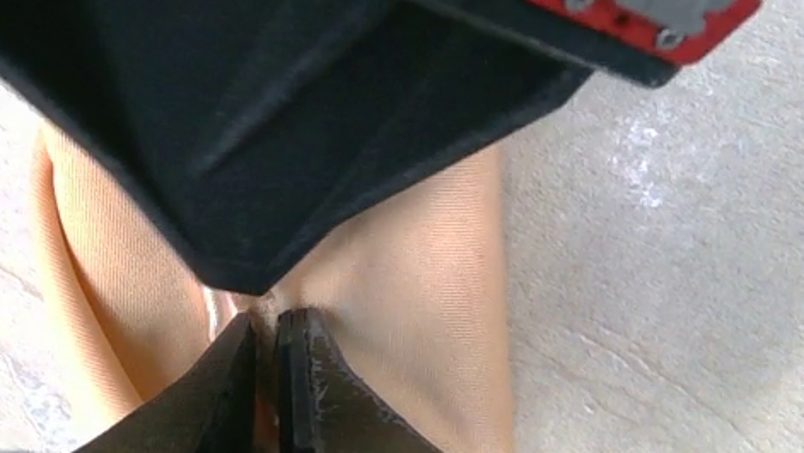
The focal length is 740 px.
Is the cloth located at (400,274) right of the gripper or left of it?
right

